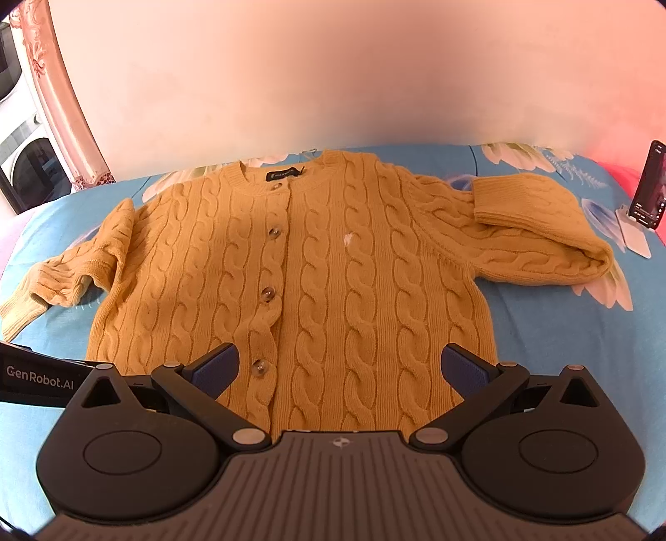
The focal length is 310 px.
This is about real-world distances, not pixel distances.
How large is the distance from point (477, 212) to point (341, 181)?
0.624ft

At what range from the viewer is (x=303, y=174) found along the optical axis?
450mm

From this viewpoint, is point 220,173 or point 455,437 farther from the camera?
point 220,173

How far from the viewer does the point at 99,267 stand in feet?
1.08

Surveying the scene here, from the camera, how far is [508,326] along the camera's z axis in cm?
30.6

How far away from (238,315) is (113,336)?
0.546ft

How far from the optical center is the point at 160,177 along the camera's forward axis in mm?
541

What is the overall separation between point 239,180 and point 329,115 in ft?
0.69

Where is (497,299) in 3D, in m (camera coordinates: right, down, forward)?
(0.183, 0.019, 0.327)

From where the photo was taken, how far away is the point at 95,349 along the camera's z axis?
0.29 meters

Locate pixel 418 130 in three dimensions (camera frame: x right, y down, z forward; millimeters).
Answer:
(155, -292, 541)

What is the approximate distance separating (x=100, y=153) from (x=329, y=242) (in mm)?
607

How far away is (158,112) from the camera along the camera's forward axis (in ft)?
1.56

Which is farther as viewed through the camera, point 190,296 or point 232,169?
point 232,169

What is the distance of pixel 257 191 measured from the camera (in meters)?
0.43

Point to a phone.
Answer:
[652,183]

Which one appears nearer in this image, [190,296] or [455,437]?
[455,437]

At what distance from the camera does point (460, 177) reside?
0.46 meters
